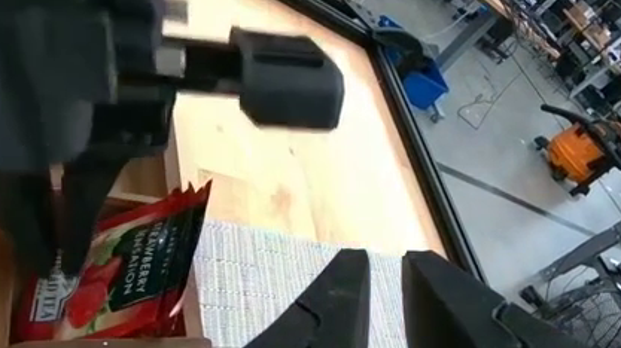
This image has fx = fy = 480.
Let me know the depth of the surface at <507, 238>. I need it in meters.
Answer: About 2.519 meters.
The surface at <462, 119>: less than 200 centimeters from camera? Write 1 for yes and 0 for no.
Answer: 0
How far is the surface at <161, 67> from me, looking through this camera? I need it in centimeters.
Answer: About 14.4 centimeters.
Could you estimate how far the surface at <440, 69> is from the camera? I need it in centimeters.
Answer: About 310.5 centimeters.
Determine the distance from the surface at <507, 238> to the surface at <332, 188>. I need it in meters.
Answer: About 2.367 meters.
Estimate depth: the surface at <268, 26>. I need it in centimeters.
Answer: About 53.4 centimeters.
